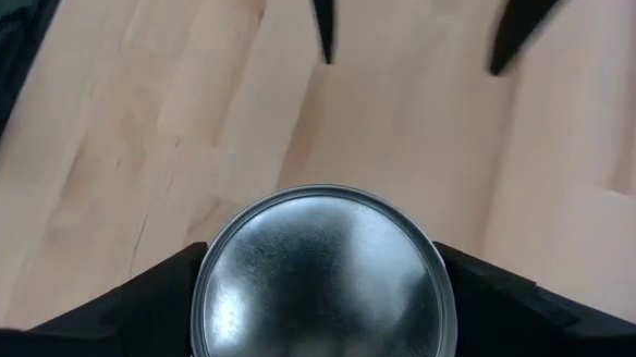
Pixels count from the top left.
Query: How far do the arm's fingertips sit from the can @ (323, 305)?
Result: about 1.8 centimetres
